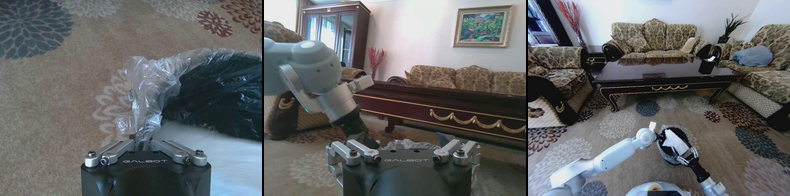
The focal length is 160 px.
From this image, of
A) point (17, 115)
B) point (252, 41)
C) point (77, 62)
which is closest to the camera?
point (17, 115)

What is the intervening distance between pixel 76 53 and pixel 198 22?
66.1cm

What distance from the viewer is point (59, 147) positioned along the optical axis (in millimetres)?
421

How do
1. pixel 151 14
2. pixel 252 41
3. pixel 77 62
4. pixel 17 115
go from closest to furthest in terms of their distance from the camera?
pixel 17 115 < pixel 77 62 < pixel 151 14 < pixel 252 41

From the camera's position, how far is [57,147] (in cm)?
42.0

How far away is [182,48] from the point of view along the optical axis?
72.1 centimetres

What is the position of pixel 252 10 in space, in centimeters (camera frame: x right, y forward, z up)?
(79.6, 105.8, 59.3)

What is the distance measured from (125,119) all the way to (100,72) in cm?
19.6

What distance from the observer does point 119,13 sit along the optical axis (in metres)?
0.752

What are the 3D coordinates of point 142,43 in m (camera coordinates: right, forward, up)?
(0.044, 0.683, 0.241)

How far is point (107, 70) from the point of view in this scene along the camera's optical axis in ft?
1.889

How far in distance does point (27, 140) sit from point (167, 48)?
60.6 centimetres

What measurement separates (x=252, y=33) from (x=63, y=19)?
1.002 meters

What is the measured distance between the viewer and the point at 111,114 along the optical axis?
49.7cm

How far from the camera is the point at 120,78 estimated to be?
0.570 meters

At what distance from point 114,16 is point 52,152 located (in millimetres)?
620

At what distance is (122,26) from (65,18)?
0.784 feet

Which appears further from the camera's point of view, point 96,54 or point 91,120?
point 96,54

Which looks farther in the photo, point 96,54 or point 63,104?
point 96,54

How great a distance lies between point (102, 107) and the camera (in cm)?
50.2

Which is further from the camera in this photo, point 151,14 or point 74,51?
point 151,14

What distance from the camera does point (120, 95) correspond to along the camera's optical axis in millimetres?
536

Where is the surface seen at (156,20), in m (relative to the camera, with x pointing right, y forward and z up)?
(0.121, 0.784, 0.390)
